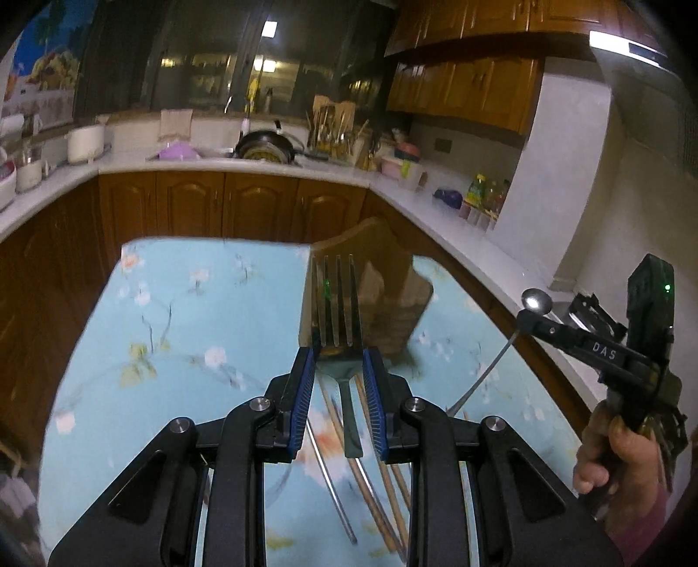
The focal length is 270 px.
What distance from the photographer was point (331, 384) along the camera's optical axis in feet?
1.081

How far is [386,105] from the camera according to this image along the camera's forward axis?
1.673 meters

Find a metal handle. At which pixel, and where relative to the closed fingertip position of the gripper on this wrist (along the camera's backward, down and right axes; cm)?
[334, 494], offset (-7.8, 17.1, -0.1)

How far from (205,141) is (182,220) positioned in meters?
0.648

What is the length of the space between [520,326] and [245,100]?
1.794 m

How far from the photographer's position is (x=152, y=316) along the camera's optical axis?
336mm

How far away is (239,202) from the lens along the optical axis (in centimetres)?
119.1

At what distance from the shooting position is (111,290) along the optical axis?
1.136 feet

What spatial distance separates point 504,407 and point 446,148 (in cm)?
164.1

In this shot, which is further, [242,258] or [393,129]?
[393,129]

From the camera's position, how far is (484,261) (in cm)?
71.1

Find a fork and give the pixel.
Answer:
(338, 301)

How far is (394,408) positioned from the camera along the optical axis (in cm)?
8.0

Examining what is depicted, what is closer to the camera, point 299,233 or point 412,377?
point 412,377

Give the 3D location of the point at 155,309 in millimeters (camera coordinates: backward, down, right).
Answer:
(-350, 36, -279)

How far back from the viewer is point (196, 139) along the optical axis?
136.0 centimetres

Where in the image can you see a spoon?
(538, 301)

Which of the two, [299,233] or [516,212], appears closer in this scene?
[516,212]

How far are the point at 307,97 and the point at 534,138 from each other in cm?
145.9

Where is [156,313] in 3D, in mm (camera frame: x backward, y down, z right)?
(-343, 41, -273)
